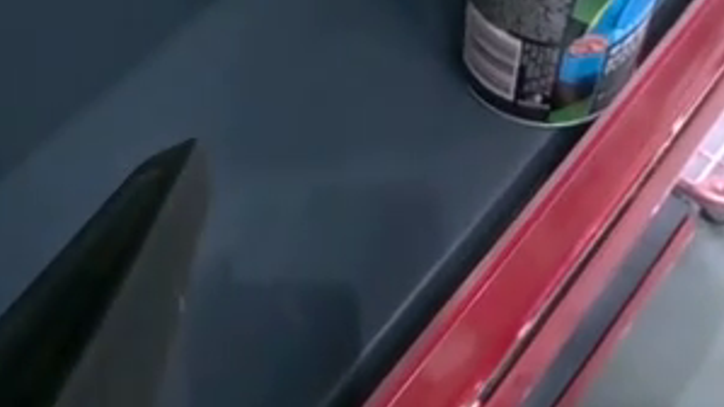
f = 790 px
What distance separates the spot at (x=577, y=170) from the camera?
27.3cm

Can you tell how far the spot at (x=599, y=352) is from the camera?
104.4cm

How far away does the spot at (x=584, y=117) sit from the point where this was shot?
27.5cm

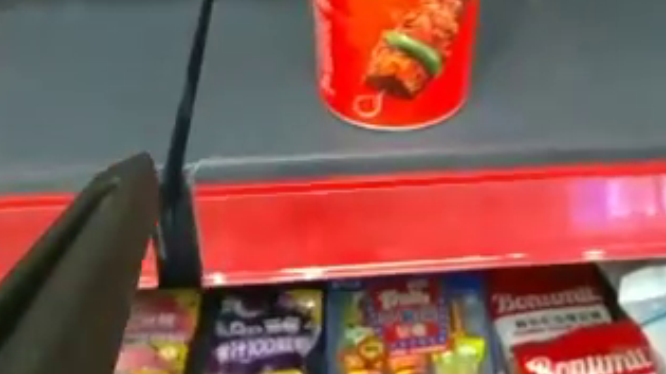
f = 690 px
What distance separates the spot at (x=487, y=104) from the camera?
29.1cm

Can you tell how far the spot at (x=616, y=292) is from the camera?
65.1cm

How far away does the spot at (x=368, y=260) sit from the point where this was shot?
27.0cm

